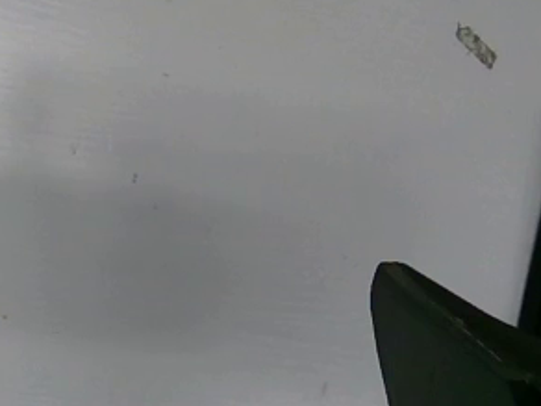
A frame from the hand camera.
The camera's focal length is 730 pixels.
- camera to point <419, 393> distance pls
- 12.1 centimetres
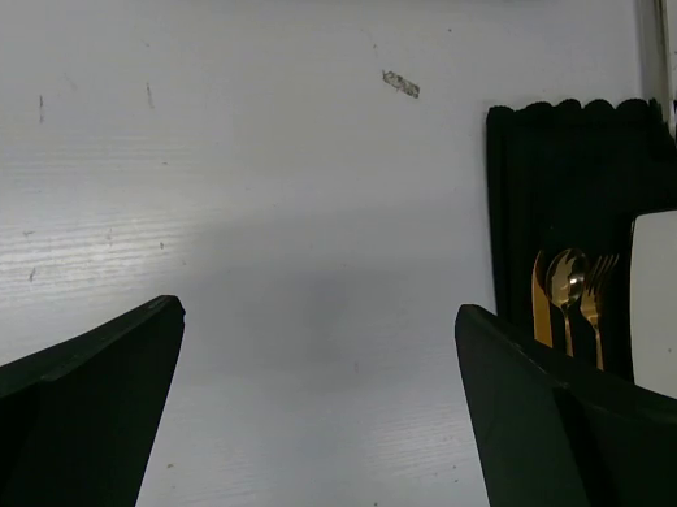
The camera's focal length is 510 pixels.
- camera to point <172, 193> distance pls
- 33.0 centimetres
